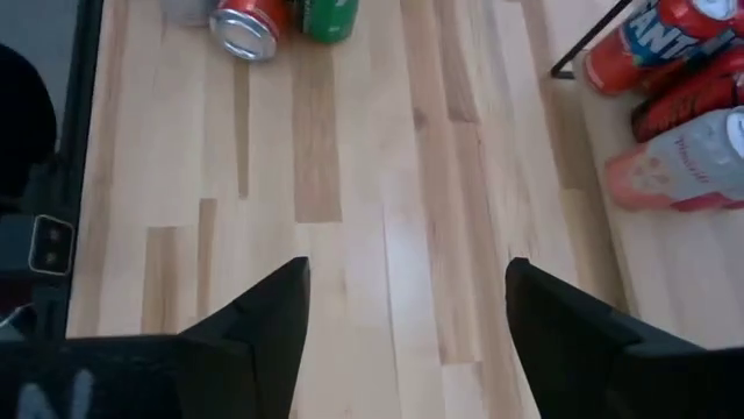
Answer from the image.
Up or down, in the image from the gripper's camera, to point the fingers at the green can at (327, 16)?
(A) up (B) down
A
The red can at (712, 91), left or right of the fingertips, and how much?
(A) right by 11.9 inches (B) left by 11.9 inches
A
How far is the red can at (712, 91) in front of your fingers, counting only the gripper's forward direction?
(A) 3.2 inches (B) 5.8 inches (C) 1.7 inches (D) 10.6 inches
D
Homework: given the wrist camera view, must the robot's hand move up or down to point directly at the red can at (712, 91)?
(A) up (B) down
A
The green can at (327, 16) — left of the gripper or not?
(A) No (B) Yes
B
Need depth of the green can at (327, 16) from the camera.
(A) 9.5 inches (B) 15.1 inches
B
